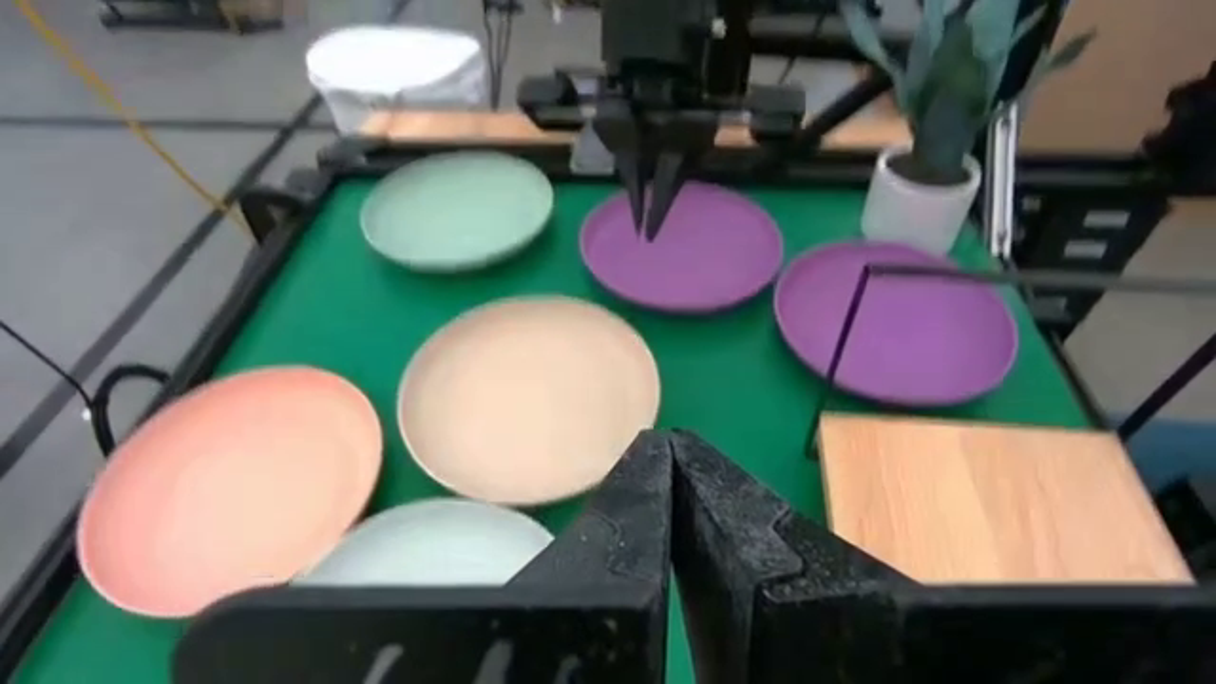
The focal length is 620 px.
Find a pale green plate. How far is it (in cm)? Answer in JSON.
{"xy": [458, 209], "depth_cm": 67.7}
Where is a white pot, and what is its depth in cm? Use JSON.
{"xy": [914, 215], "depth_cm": 58.3}
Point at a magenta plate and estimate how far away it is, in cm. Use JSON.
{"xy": [694, 272], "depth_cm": 60.0}
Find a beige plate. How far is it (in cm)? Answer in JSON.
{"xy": [529, 382], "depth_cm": 51.0}
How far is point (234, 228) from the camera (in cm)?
209.0
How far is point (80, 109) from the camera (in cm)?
272.4
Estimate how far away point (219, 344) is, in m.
0.54
